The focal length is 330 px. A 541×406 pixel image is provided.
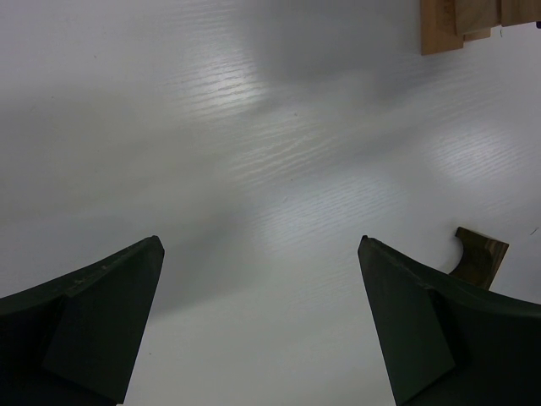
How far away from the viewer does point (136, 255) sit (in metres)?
0.123

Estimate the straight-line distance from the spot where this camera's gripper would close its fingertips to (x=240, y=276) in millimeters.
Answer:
97

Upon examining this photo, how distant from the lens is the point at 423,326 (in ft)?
0.290

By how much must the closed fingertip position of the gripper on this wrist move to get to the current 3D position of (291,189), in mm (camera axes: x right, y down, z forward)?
(19, -29, 84)

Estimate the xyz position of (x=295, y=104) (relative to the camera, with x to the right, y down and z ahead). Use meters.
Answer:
(0.014, -0.065, 0.218)

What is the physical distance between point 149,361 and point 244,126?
0.177m

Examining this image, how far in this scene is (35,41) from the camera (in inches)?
6.52

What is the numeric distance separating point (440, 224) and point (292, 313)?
0.494 feet

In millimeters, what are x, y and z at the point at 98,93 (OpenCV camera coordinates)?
(-96, -60, 180)

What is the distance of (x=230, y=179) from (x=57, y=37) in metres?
0.118

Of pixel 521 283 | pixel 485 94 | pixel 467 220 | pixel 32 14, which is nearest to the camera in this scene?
pixel 32 14

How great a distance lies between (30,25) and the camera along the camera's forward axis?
0.163m

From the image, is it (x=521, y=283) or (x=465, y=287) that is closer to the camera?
(x=465, y=287)

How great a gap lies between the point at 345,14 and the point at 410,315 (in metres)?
0.193

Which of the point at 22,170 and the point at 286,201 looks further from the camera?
the point at 286,201

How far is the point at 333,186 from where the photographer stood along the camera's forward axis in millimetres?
243

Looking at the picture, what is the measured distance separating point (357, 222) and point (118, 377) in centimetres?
19.5

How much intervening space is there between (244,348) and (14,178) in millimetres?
190

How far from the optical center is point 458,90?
0.257m

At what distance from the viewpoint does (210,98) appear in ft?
0.655

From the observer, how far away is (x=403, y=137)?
0.826 ft

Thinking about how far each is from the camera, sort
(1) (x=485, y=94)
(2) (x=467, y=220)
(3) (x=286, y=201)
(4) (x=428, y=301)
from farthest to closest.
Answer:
(2) (x=467, y=220), (1) (x=485, y=94), (3) (x=286, y=201), (4) (x=428, y=301)

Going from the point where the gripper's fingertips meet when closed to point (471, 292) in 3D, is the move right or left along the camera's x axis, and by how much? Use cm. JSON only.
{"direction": "right", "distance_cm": 5.7}

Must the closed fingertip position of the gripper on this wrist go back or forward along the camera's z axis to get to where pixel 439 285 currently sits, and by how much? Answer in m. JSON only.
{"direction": "back", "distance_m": 0.061}

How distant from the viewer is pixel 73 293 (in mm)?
85

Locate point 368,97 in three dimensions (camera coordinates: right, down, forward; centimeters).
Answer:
(6.7, -7.5, 23.3)

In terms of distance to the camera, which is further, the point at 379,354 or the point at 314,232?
the point at 379,354
